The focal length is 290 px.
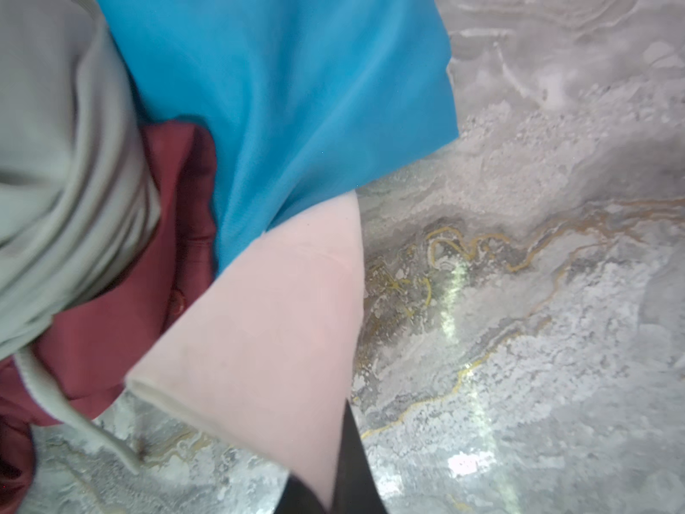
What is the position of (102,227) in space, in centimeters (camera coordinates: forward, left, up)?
(11.4, 10.0, 1.1)

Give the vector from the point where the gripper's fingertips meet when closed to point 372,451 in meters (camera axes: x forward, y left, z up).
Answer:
(0.054, -0.021, -0.044)

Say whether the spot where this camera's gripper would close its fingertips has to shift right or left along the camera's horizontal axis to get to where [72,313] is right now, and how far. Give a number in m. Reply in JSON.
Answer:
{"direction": "left", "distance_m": 0.092}

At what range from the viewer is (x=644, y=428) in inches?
5.36

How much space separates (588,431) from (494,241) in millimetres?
89

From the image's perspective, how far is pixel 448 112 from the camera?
13.7 cm

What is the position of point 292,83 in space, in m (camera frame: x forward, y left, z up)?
(0.111, 0.020, 0.064)

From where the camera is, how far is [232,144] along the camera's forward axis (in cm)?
11.7

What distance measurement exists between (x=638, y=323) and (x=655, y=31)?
12.7cm

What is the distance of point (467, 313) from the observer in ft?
0.48

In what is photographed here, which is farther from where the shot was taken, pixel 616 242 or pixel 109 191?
pixel 616 242

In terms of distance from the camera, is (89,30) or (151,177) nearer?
(89,30)

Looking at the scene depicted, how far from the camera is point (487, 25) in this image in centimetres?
15.0

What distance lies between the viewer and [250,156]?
0.11m

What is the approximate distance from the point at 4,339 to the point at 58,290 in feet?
0.09

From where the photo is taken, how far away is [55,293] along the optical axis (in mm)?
109

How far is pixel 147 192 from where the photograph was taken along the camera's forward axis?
127mm

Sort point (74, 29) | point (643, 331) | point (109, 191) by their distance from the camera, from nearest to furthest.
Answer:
1. point (74, 29)
2. point (109, 191)
3. point (643, 331)

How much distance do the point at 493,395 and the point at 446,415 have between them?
24 mm

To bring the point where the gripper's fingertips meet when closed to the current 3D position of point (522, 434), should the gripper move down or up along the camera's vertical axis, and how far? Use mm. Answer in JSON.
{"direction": "down", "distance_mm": 29}

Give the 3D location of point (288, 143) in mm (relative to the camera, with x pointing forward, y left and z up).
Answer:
(115, 22, 43)

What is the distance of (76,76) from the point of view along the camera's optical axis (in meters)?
0.10

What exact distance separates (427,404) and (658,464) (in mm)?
97

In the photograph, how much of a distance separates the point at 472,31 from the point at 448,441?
0.19m

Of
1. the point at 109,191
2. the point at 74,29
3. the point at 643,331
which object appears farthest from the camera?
the point at 643,331

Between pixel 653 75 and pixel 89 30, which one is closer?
pixel 89 30

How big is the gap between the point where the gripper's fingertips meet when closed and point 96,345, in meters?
0.09
